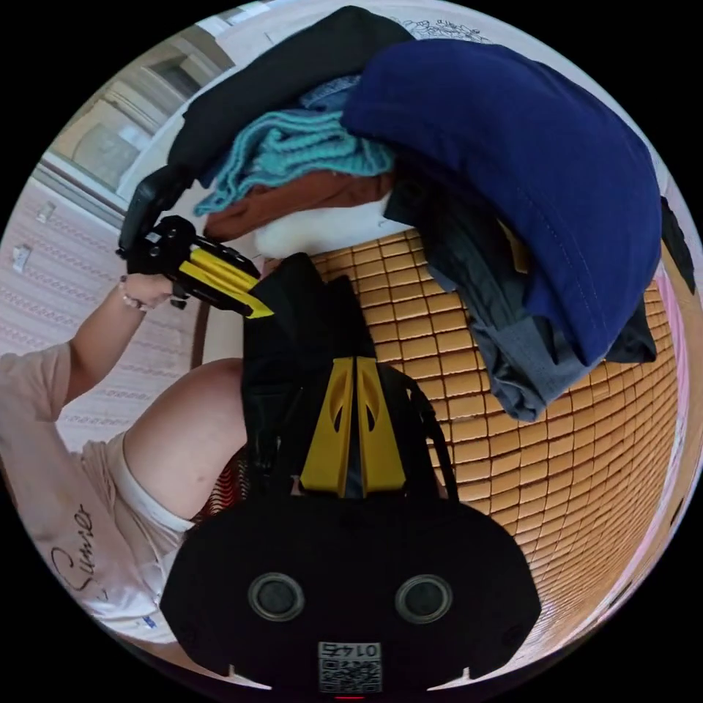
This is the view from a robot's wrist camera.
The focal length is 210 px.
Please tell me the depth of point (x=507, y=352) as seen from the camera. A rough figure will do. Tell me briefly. Roughly 21 cm.
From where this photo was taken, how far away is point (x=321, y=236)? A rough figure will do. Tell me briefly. Approximately 27 cm.
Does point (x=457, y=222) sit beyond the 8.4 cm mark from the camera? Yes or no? yes
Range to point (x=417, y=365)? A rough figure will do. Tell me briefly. Close to 25 cm.
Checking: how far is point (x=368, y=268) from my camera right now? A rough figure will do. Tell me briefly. Close to 29 cm.
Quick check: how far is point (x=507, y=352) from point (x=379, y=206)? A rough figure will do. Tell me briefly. Around 24 cm.
